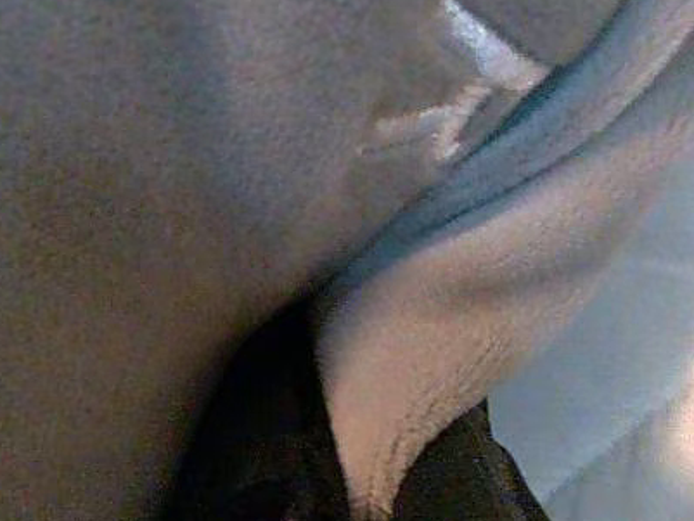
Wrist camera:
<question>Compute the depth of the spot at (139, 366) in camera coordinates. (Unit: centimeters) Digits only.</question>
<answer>6.2</answer>
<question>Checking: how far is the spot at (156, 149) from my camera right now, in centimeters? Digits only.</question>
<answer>5.7</answer>
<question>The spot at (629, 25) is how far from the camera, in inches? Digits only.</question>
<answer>2.6</answer>
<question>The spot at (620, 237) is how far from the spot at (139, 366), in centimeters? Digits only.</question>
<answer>4.6</answer>
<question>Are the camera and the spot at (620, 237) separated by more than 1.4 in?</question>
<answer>yes</answer>
